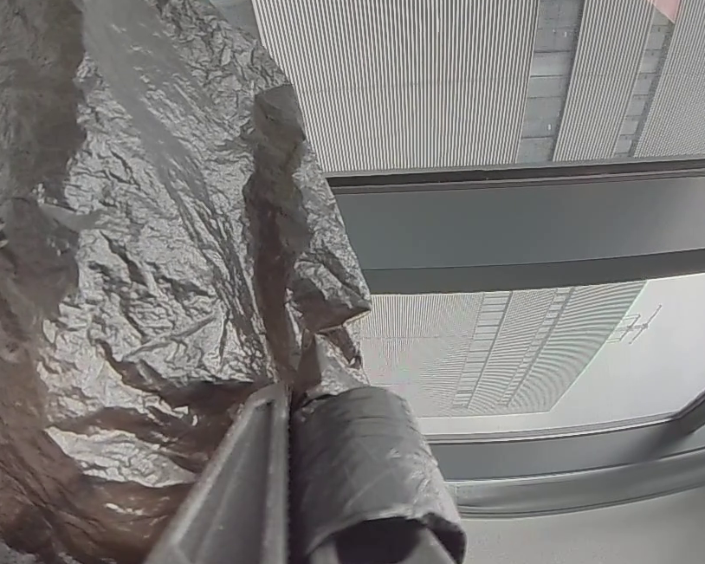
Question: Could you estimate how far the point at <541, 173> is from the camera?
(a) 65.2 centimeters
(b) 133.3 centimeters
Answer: (a) 65.2 centimeters

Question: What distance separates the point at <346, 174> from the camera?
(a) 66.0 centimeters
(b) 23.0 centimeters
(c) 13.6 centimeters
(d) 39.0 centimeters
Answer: (a) 66.0 centimeters

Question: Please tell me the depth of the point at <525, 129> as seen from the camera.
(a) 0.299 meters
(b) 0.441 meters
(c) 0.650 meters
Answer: (c) 0.650 meters

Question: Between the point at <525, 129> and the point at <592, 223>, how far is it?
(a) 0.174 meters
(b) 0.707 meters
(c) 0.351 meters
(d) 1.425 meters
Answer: (a) 0.174 meters

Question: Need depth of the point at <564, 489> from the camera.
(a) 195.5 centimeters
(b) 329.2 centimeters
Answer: (a) 195.5 centimeters

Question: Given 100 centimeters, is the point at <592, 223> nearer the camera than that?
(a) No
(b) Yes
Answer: (b) Yes

